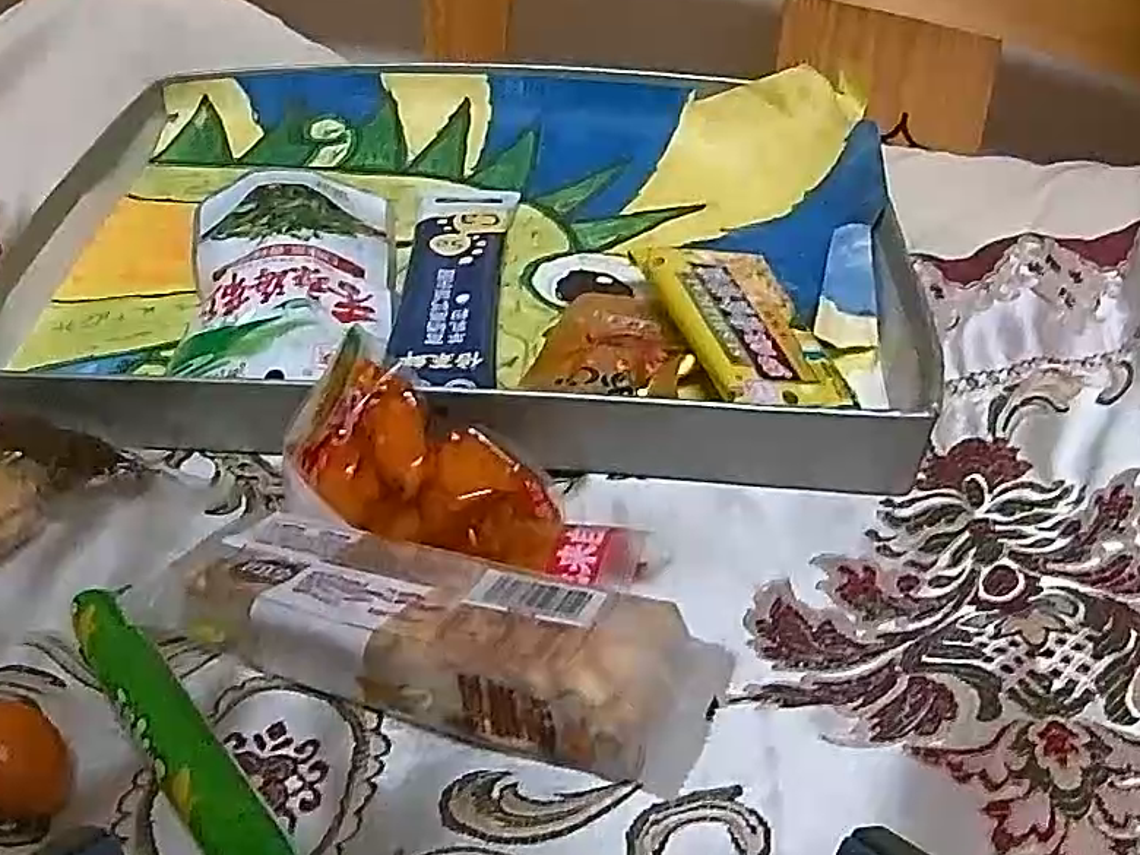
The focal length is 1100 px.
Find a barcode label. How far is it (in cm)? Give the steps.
Location: (496, 591)
Endpoints: (474, 585), (592, 608)
Apparent span = √((592 - 474)² + (608 - 585)²) = 120 px
True span ≈ 2.9 cm
Depth = focal length × true span / apparent span = 1100 × 2.9 / 120 = 26.6 cm
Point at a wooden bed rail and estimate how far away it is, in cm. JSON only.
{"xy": [893, 5], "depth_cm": 48.0}
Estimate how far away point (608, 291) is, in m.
0.42
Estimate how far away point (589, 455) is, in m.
0.34
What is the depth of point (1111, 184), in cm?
43.1
